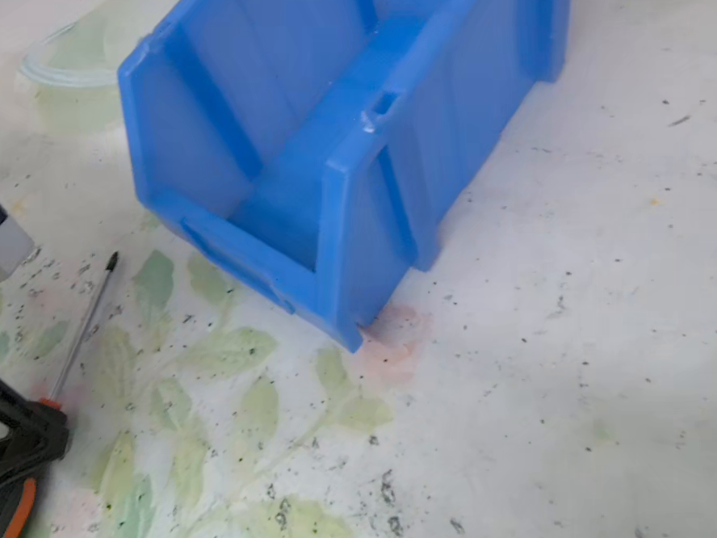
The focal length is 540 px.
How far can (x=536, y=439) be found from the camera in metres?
0.244

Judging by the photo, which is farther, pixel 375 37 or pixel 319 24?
pixel 375 37

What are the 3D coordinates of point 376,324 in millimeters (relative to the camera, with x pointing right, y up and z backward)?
(8, -28, -291)

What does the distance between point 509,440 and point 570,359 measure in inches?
1.80

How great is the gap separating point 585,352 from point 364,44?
0.255m

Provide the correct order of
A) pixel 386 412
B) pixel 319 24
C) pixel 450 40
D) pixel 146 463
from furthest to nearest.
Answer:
pixel 319 24, pixel 146 463, pixel 386 412, pixel 450 40

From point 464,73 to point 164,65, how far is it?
0.153 m

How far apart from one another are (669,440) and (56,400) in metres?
0.327

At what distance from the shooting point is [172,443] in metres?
0.289

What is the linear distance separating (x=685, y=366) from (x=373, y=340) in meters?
0.141

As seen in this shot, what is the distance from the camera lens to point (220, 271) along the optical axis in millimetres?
336

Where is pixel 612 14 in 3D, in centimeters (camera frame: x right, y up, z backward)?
(15.5, 14.6, -34.9)

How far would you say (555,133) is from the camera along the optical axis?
31.8 centimetres

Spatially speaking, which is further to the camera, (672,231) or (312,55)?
(312,55)

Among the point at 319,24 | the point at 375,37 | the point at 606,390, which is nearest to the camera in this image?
the point at 606,390

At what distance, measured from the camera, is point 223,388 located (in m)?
0.297

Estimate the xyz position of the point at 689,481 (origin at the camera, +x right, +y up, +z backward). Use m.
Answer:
(0.130, -0.079, -0.222)

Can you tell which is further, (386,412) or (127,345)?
(127,345)

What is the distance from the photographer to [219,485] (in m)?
0.271

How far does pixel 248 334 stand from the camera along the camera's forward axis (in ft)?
1.013

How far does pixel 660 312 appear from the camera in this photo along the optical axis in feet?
0.841

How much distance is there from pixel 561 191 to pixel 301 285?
152mm

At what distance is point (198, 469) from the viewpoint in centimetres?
27.8
